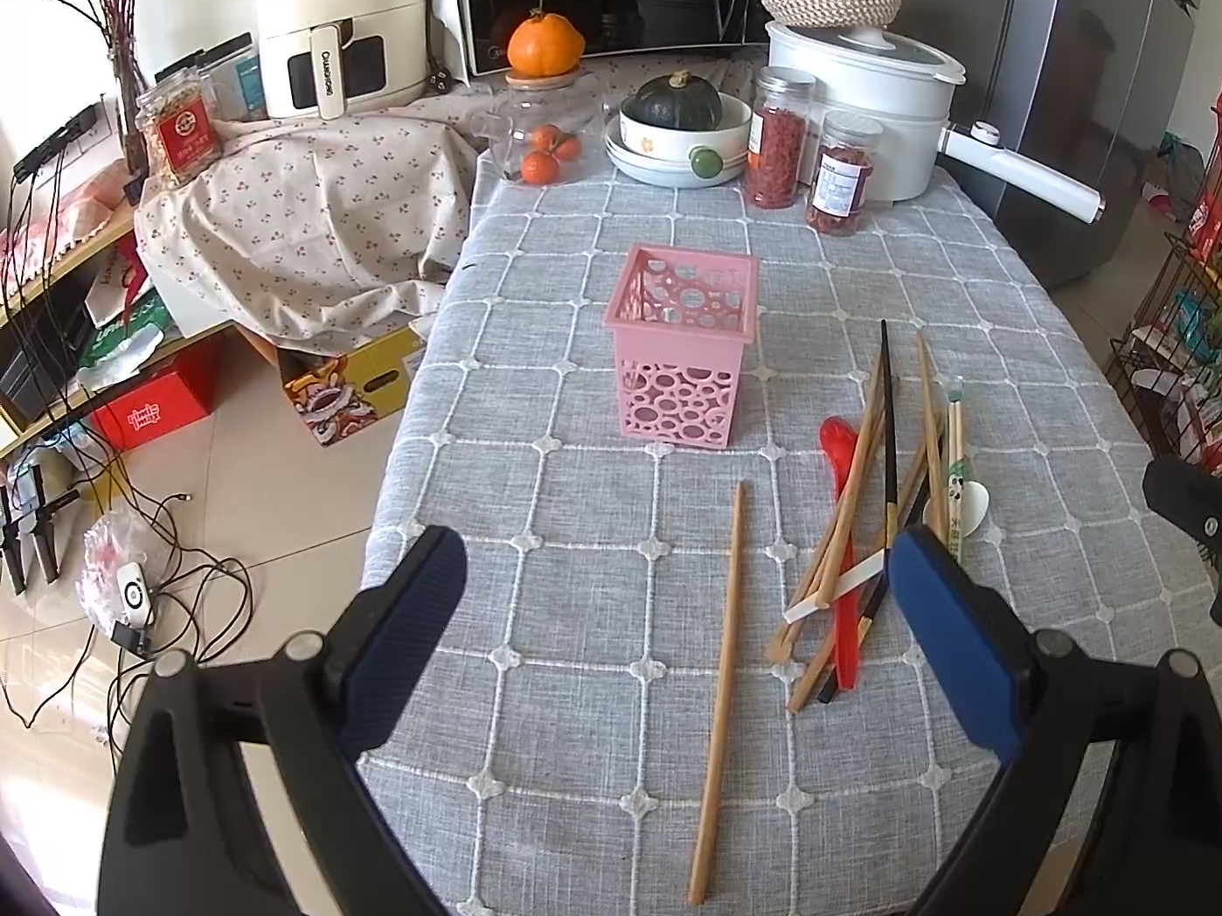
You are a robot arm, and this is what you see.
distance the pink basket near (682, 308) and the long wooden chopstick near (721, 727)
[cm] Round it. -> 24 centimetres.
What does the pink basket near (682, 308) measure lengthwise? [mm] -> 117 millimetres.
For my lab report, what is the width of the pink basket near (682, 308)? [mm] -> 67 millimetres.
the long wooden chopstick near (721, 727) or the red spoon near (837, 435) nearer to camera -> The long wooden chopstick.
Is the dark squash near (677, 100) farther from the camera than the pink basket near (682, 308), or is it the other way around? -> The dark squash.
